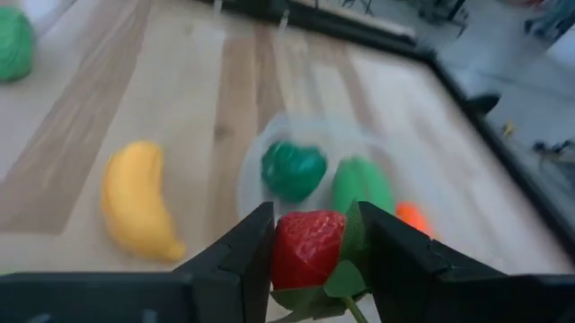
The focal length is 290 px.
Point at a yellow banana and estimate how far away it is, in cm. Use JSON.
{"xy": [137, 215], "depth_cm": 17.9}
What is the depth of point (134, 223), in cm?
17.7
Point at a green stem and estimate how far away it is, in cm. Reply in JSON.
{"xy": [350, 300], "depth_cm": 8.5}
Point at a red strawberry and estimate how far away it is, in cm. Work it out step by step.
Pixel: (308, 230)
Edge pixels: (303, 286), (311, 212)
Apparent size = √((311 - 303)² + (286 - 212)²) = 74 px
Actual size ≈ 2.3 cm
Depth = focal length × actual size / apparent size = 290 × 2.3 / 74 = 9.0 cm
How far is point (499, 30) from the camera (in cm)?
432.3
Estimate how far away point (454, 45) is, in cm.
363.4
